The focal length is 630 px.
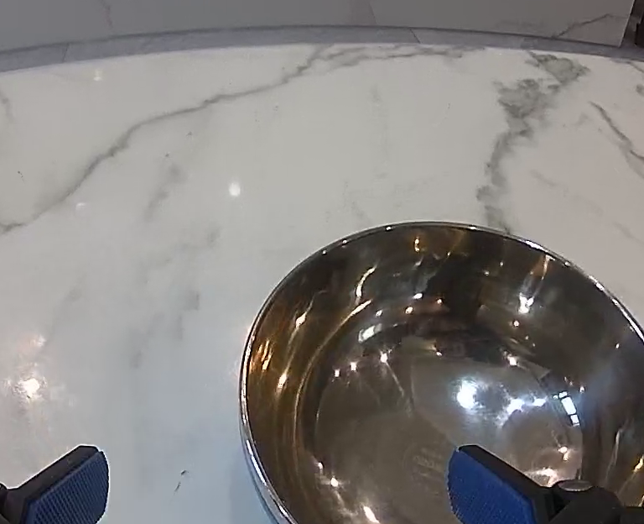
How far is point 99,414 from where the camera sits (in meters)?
0.23

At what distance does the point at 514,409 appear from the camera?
0.21m

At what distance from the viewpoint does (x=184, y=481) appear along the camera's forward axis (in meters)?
0.21

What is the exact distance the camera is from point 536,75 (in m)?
0.46

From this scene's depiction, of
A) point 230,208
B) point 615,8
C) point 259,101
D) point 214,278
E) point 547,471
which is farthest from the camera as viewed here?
point 615,8

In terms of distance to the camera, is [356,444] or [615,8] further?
[615,8]

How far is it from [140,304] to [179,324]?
2.2cm

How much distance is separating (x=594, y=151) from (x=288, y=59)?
0.724 ft

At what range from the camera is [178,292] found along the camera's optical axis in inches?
10.76

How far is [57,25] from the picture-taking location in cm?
123.2

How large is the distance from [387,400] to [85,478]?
122 mm

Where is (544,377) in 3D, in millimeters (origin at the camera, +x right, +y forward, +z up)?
(79, 210, -40)

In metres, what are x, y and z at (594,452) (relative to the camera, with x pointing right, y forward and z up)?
(0.089, 0.182, -0.059)

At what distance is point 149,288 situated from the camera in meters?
0.27

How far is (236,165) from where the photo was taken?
0.34 metres

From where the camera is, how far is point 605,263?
313 millimetres

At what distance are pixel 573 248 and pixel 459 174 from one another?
7.8cm

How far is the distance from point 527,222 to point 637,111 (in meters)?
0.20

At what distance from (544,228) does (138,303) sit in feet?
0.70

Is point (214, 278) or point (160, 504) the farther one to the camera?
point (214, 278)

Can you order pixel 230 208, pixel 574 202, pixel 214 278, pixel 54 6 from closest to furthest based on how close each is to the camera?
pixel 214 278, pixel 230 208, pixel 574 202, pixel 54 6

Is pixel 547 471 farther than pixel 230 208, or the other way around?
pixel 230 208

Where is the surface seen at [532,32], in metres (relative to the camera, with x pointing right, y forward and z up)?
(0.539, 1.456, 0.586)
